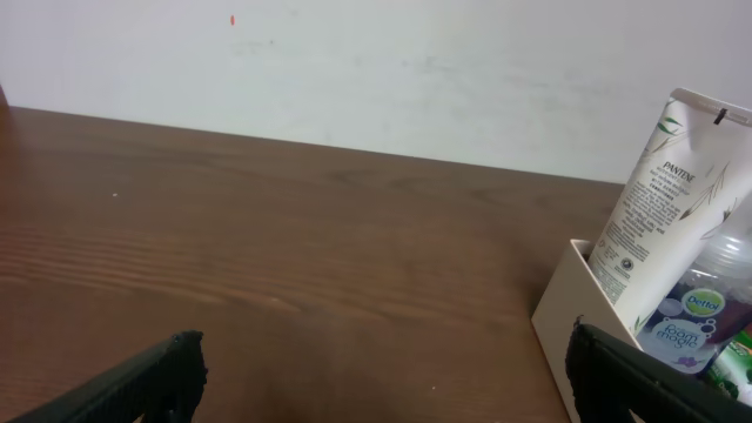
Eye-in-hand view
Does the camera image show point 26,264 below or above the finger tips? above
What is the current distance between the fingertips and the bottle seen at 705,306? around 0.284 m
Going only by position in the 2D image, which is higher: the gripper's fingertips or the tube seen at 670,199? the tube seen at 670,199
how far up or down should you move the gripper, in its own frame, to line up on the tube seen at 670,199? 0.020 m down
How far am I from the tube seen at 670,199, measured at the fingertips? around 0.222 m
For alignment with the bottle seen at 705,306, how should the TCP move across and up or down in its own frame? 0.227 m right; 0.102 m down
